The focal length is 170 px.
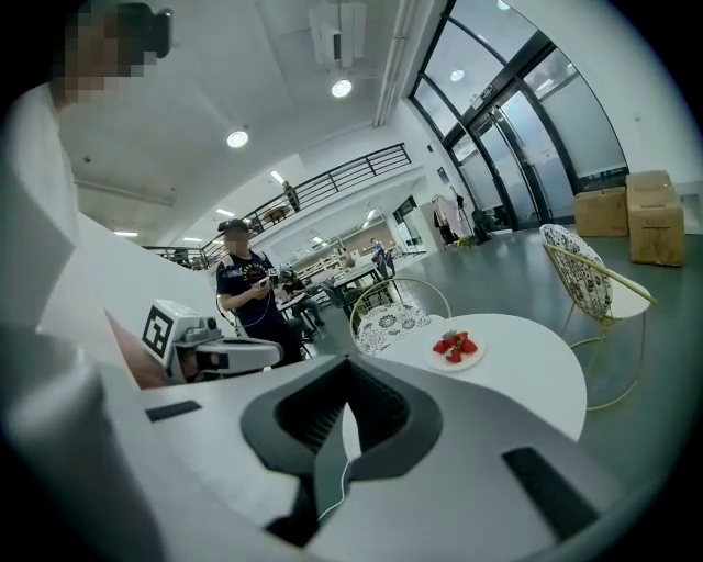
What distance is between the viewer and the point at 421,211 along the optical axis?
4584 millimetres

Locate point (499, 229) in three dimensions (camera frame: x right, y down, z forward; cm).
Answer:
(353.3, -113.8, 309.2)

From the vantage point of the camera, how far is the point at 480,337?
33.3 cm

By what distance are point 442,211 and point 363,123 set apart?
3.68 m

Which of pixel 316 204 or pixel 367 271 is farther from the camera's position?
pixel 316 204

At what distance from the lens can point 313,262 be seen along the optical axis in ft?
17.06

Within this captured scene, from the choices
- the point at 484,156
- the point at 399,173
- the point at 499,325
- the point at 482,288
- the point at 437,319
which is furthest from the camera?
the point at 399,173

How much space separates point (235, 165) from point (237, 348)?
5.86 m

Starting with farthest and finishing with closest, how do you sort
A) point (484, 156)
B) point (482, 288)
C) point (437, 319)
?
point (484, 156), point (482, 288), point (437, 319)

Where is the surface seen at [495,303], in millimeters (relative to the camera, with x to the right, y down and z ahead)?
(1596, 284, 1473)

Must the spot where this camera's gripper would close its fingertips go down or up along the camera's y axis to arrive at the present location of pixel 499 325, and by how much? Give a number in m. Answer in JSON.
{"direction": "down", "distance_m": 0.070}

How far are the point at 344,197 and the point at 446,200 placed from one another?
8.888 feet

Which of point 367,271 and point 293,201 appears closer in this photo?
point 367,271

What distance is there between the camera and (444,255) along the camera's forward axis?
3925 mm

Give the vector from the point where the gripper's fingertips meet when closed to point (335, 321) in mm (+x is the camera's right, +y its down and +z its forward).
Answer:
(-292, 806, 3106)

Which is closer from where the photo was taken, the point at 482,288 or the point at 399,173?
the point at 482,288

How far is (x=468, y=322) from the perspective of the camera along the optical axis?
0.42 metres

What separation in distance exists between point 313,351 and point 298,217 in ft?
11.85

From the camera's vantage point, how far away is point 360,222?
5568 millimetres

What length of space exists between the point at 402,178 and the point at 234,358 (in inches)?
213.20

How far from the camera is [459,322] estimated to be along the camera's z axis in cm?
44.0

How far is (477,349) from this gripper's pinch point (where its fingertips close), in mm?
371

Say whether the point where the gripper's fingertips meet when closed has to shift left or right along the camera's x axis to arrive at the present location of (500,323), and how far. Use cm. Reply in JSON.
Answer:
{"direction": "right", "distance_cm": 39.6}

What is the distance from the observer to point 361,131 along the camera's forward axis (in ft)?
13.92

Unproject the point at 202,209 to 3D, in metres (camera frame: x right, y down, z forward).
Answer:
(-5.047, -2.344, 4.305)

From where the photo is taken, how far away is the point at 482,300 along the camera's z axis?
1.66 m

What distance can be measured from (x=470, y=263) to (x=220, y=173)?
677.9 cm
